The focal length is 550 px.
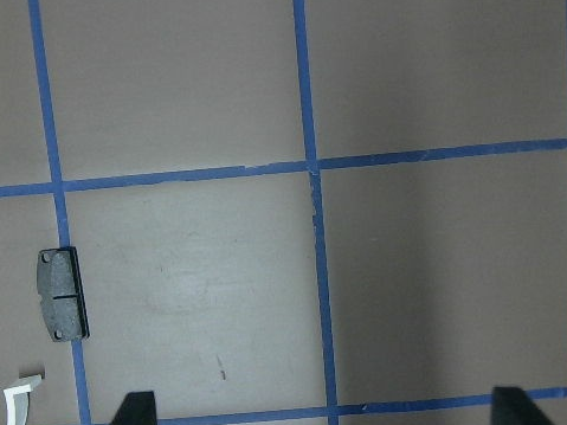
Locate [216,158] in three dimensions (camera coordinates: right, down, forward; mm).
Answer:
(-63, -51, 509)

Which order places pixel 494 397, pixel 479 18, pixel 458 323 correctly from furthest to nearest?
pixel 458 323 > pixel 479 18 > pixel 494 397

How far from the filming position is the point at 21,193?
513 millimetres

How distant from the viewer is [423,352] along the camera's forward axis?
53.1 cm

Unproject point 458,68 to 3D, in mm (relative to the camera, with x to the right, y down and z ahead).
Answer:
(160, -132, 500)

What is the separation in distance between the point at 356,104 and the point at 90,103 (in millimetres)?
245

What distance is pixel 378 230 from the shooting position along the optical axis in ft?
1.70

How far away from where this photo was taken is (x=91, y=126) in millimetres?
506

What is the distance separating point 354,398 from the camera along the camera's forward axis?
1.758ft

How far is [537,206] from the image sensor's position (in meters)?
0.52

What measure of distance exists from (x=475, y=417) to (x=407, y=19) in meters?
0.38

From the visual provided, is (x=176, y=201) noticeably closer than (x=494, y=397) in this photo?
No

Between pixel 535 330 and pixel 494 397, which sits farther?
pixel 535 330

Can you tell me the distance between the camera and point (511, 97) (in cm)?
50.3

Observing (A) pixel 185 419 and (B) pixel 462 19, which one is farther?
(A) pixel 185 419

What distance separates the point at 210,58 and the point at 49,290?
0.26 m

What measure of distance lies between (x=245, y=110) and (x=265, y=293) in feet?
0.57

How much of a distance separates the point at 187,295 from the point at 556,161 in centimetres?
36.7

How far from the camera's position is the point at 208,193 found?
0.51m

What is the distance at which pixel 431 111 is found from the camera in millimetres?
505

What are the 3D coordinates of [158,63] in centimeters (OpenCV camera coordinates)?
(-11.5, -13.7, 49.9)

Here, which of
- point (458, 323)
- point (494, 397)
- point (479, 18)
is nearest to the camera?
point (494, 397)

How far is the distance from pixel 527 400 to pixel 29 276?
490mm
